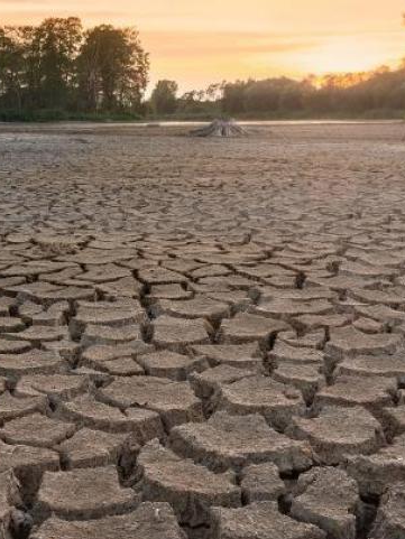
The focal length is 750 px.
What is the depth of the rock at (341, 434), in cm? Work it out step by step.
Edge pixels: (294, 438), (372, 414)
Actual span ~ 19.6 cm
Span in the image = sqrt((372 - 294)**2 + (438 - 414)**2) = 82 px
Distance = focal length * actual span / span in the image = 750 * 19.6 / 82 = 179.3 cm
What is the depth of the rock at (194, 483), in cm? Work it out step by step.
Edge pixels: (136, 456), (240, 504)
Actual span ~ 23.8 cm
Span in the image = sqrt((240 - 136)**2 + (504 - 456)**2) = 115 px
Distance = focal length * actual span / span in the image = 750 * 23.8 / 115 = 155.2 cm
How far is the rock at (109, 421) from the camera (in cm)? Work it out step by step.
Edge pixels: (59, 403), (164, 431)
Actual span ~ 27.5 cm
Span in the image = sqrt((164 - 59)**2 + (431 - 403)**2) = 109 px
Distance = focal length * actual span / span in the image = 750 * 27.5 / 109 = 189.2 cm
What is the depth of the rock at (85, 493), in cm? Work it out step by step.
Edge pixels: (33, 504), (136, 493)
Actual span ~ 21.0 cm
Span in the image = sqrt((136 - 33)**2 + (504 - 493)**2) = 104 px
Distance = focal length * actual span / span in the image = 750 * 21.0 / 104 = 151.4 cm
